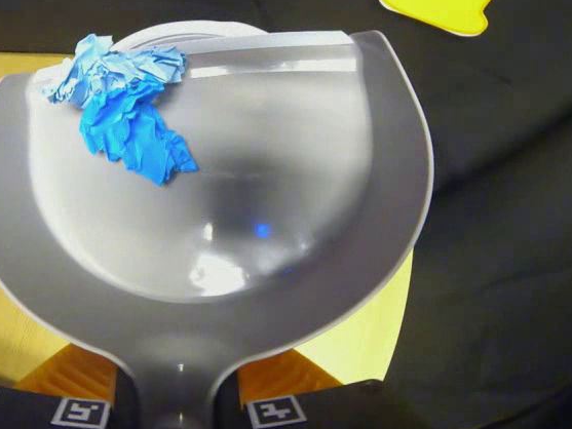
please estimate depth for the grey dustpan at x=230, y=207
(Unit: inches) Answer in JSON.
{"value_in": 5.8}
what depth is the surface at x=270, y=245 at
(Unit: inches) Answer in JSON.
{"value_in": 5.8}
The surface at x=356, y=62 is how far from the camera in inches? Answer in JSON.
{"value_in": 6.1}
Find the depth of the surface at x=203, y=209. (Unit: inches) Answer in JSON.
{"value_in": 5.7}
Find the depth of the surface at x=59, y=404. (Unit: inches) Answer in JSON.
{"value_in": 2.2}
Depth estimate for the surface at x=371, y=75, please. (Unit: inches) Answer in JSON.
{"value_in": 6.0}
